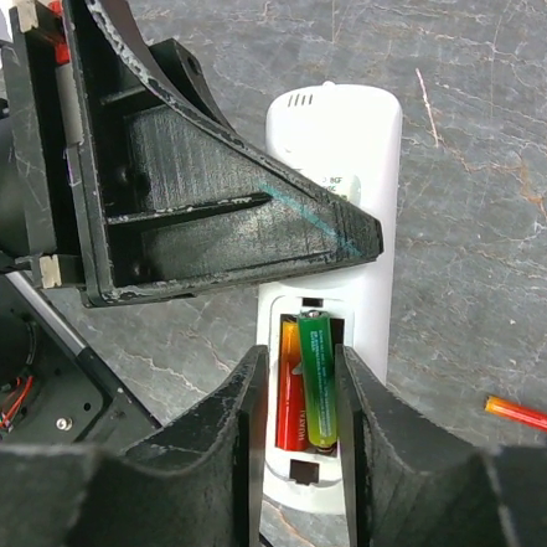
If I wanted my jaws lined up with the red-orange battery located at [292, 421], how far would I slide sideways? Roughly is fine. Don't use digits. Left: three millimetres
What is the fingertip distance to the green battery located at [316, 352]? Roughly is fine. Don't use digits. Five millimetres
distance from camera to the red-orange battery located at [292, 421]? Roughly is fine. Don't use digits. One hundred fifty-seven millimetres
